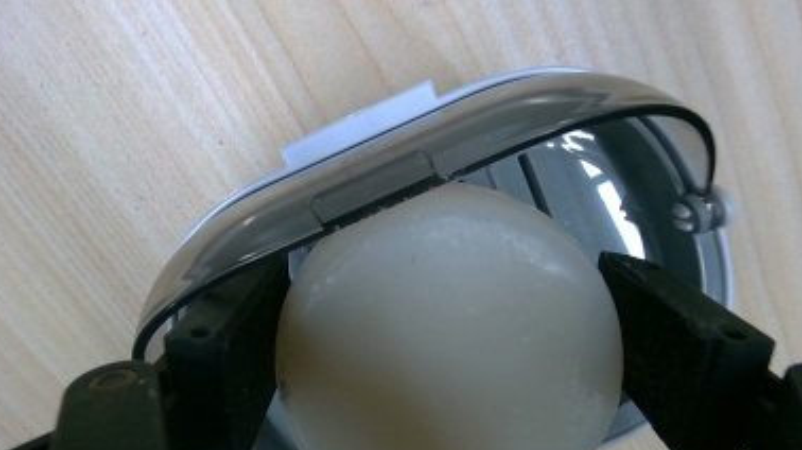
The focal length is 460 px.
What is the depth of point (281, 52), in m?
0.126
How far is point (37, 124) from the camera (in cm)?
12.8
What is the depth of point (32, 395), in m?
0.156
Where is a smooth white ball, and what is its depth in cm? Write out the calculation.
Location: (450, 338)
Endpoints: (279, 345), (620, 345)
Span in pixels = 620 - 279 = 341 px
Real span ≈ 6.0 cm
Distance from the camera = focal length · real span / span in pixels = 460 · 6.0 / 341 = 8.1 cm
